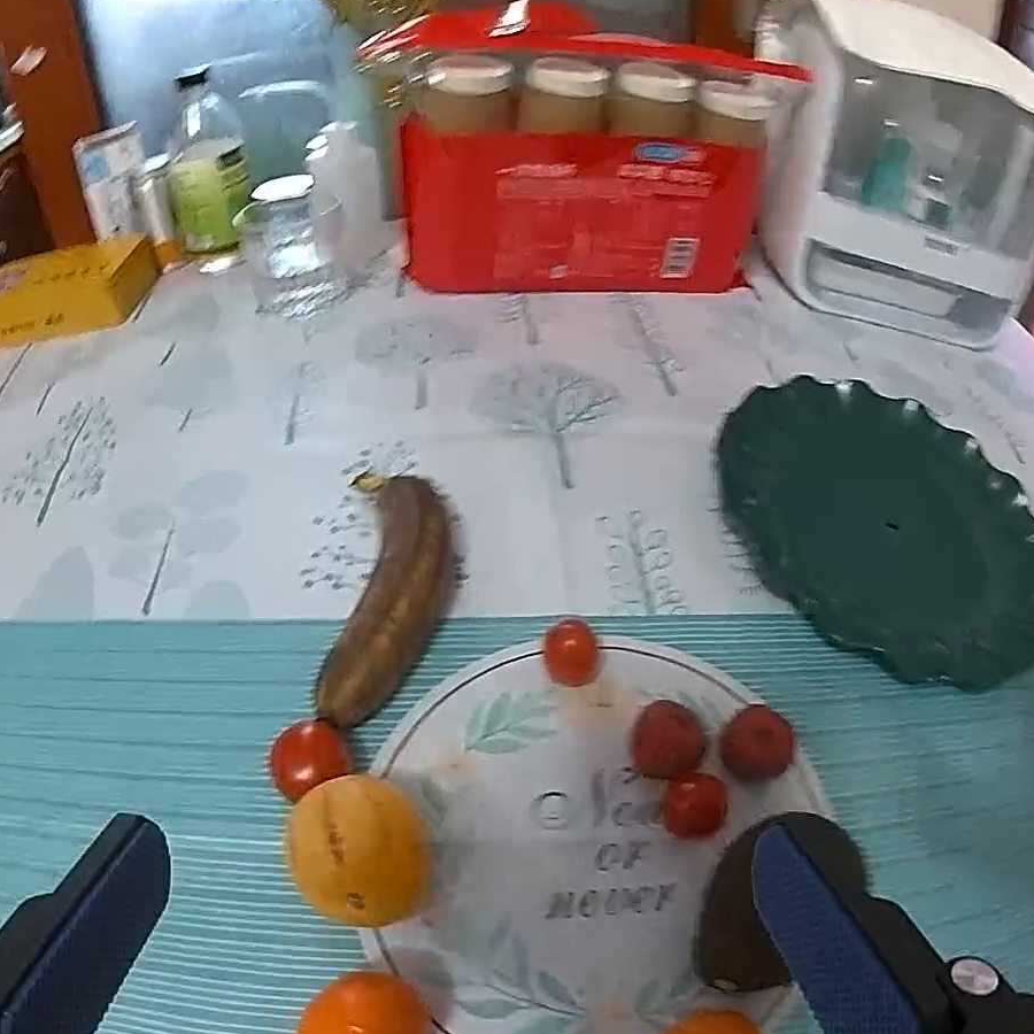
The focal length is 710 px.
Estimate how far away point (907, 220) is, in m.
0.423
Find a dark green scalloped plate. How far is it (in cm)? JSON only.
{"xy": [874, 516], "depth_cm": 36.7}
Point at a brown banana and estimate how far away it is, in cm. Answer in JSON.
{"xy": [396, 615], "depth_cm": 30.1}
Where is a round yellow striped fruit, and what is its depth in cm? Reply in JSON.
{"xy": [357, 853], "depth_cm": 22.1}
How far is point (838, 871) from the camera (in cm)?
8.8
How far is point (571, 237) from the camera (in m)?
0.479
